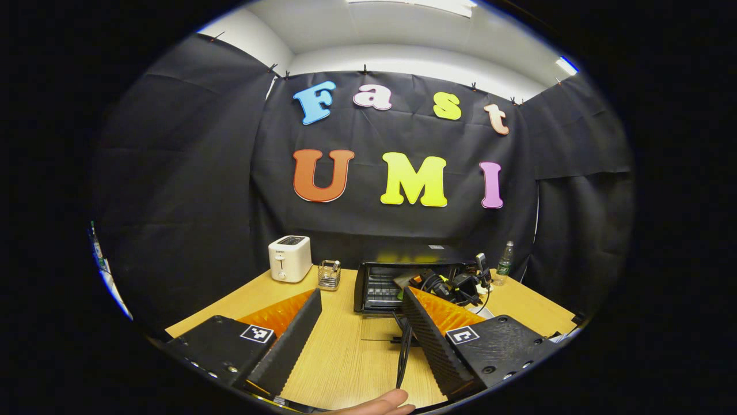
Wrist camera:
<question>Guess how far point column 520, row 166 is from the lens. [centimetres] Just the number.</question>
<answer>76.8</answer>
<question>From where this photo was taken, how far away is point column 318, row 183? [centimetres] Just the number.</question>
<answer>83.1</answer>
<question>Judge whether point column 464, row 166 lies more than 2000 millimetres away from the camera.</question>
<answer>No</answer>
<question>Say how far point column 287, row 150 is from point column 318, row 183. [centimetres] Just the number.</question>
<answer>26.9</answer>
